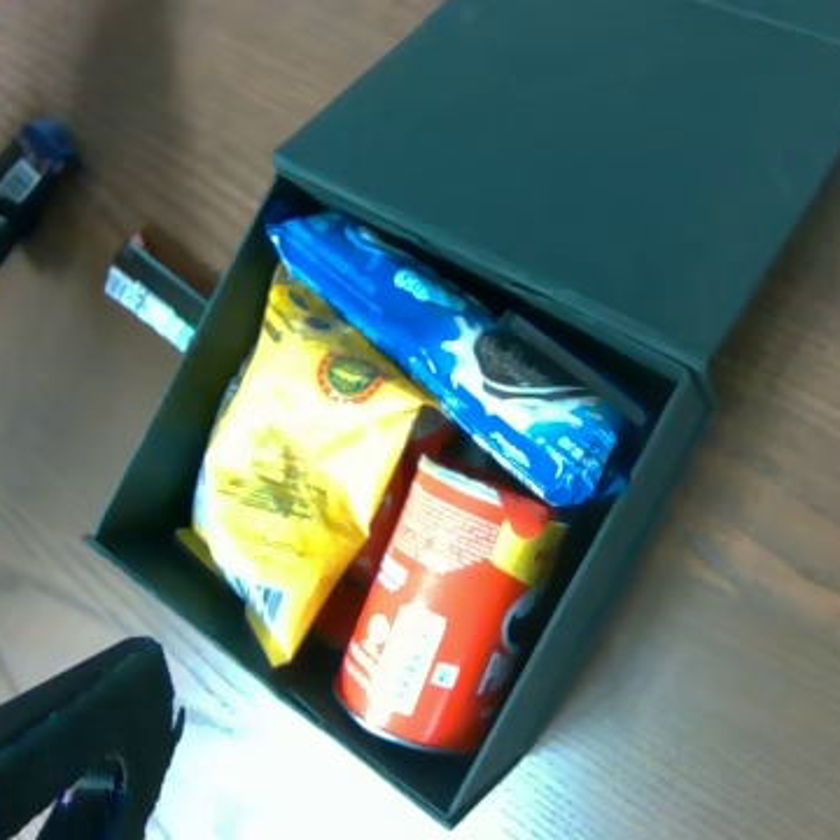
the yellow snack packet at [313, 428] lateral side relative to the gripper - left
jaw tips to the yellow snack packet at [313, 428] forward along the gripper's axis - 195 mm
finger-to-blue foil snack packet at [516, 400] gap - 179 mm
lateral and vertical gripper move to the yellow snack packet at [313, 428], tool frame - left by 85 mm / down by 56 mm
